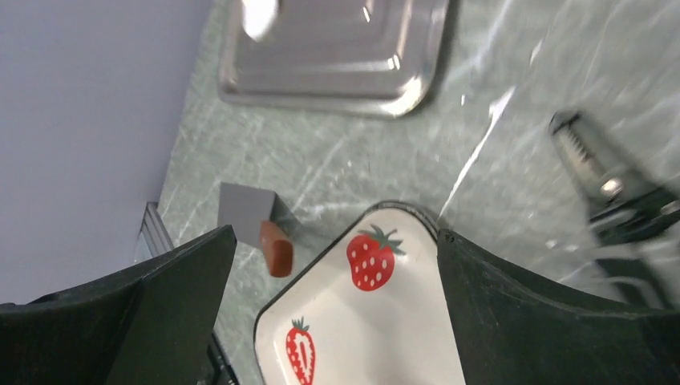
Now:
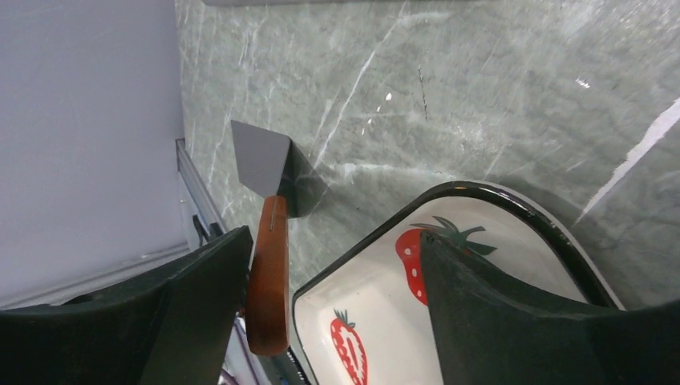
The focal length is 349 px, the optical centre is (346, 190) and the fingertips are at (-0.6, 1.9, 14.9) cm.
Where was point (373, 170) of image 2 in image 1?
[335, 207]
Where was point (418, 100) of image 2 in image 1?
[365, 165]
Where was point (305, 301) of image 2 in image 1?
[265, 320]
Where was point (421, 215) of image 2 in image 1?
[364, 224]
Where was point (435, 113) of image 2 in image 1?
[374, 172]
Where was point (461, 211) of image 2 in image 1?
[386, 220]
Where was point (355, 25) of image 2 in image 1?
[333, 125]
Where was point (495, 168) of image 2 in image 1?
[403, 198]
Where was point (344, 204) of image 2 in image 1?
[312, 233]
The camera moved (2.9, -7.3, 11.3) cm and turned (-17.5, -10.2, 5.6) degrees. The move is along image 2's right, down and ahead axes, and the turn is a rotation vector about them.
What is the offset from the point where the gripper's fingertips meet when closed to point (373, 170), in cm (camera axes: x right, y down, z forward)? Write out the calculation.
Same point in image 1: (335, 207)
Lens distortion: small
Corrected for the turn = (335, 207) rotated by (17.5, 10.2, -5.6) degrees = (395, 96)
Disparity in y = 96 − 170 = -74 px
Pixels from centre = 96 − 190 = -94 px
Depth = (focal length × move down − pixels from centre × move ahead) / disparity = (349 × (-7.3) − (-94) × 11.3) / (-74) = (-2547.7 − (-1062.2)) / (-74) = -1485.5 / (-74) = 20.1 cm
Right of the camera = (x − centre x) × depth / focal length = (373 − 346) × 20.1 / 349 = 1.6 cm
Down from the camera = (y − centre y) × depth / focal length = (170 − 190) × 20.1 / 349 = -1.2 cm
From the fingertips = (right, down, depth) − fingertips = (1.6, -1.2, 20.1) − (-0.6, 1.9, 14.9) = (2.2, -3.1, 5.2) cm
Between the fingers? no
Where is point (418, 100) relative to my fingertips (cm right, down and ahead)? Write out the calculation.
Same point in image 1: (365, 165)
Lens distortion: small
Corrected for the turn = (365, 165) rotated by (17.5, 10.2, -5.6) degrees = (424, 44)
Disparity in y = 44 − 100 = -56 px
Pixels from centre = 44 − 190 = -146 px
Depth = (focal length × move down − pixels from centre × move ahead) / disparity = (349 × (-7.3) − (-146) × 11.3) / (-56) = (-2547.7 − (-1649.8)) / (-56) = -897.9 / (-56) = 16.0 cm
Right of the camera = (x − centre x) × depth / focal length = (418 − 346) × 16.0 / 349 = 3.3 cm
Down from the camera = (y − centre y) × depth / focal length = (100 − 190) × 16.0 / 349 = -4.1 cm
From the fingertips = (right, down, depth) − fingertips = (3.3, -4.1, 16.0) − (-0.6, 1.9, 14.9) = (3.9, -6.0, 1.1) cm
Between the fingers? no
